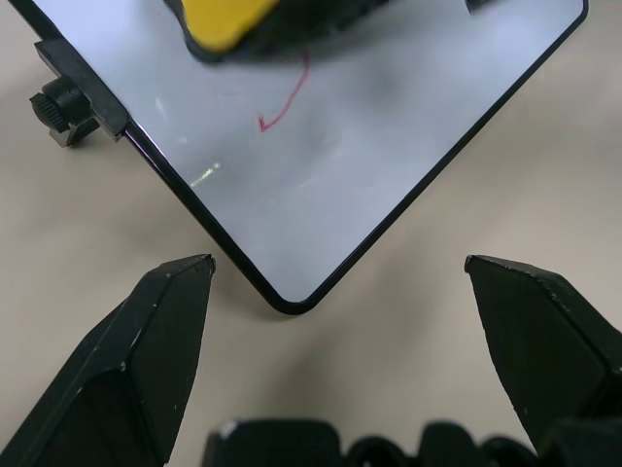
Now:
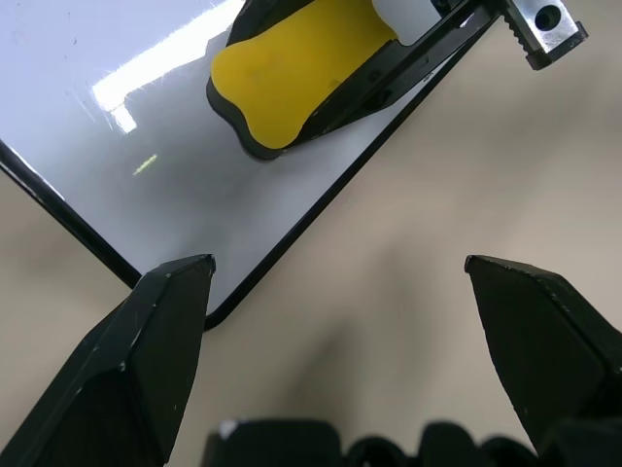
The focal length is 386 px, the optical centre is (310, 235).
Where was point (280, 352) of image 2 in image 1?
[356, 337]
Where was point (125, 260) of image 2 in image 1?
[233, 243]
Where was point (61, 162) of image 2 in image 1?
[188, 158]
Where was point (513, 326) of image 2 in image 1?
on the gripper
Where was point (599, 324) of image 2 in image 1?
on the gripper
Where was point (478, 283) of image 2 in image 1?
on the gripper
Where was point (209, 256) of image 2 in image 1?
on the gripper
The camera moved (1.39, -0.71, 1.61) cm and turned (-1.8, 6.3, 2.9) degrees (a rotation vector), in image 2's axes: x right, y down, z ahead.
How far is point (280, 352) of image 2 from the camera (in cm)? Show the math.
Same point in image 1: (356, 337)
Lens distortion: small
With the camera's turn undone = (356, 337) rotated by (1.8, -6.3, -2.9) degrees = (318, 322)
Disparity in x = 318 - 280 = 38 px
Pixels from centre = 318 - 310 = 8 px
Depth = (focal length · move right - pixels from centre · move ahead) / disparity = (386 · 1.39 - 8 · 1.61) / 38 = (536.54 - 12.88) / 38 = 523.66 / 38 = 13.8 cm
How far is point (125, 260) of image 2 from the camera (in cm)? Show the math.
Same point in image 1: (233, 243)
Lens distortion: small
With the camera's turn undone = (233, 243) rotated by (1.8, -6.3, -2.9) degrees = (188, 236)
Disparity in x = 188 - 125 = 63 px
Pixels from centre = 188 - 310 = -122 px
Depth = (focal length · move right - pixels from centre · move ahead) / disparity = (386 · 1.39 - (-122) · 1.61) / 63 = (536.54 - (-196.42)) / 63 = 732.96 / 63 = 11.6 cm
